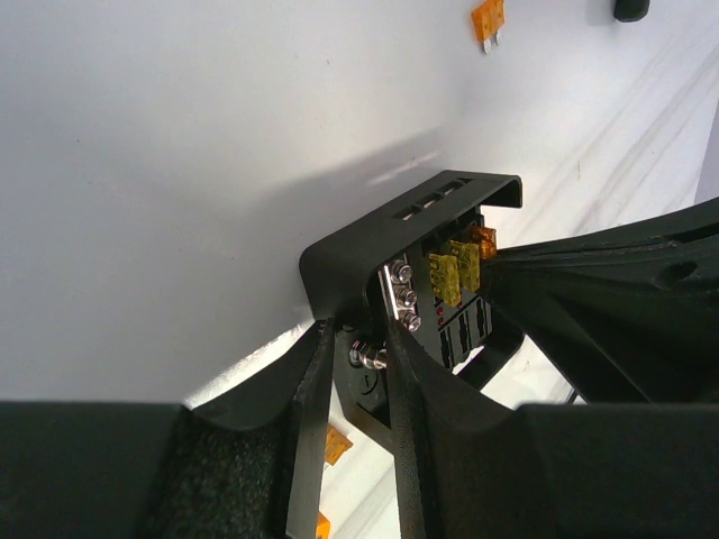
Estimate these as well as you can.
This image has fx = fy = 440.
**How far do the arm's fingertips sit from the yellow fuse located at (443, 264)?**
4.1 cm

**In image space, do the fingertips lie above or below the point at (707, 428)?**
above

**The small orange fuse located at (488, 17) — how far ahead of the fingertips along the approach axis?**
11.1 cm

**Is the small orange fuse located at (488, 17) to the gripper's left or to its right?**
right

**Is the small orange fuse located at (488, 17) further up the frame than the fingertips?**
yes

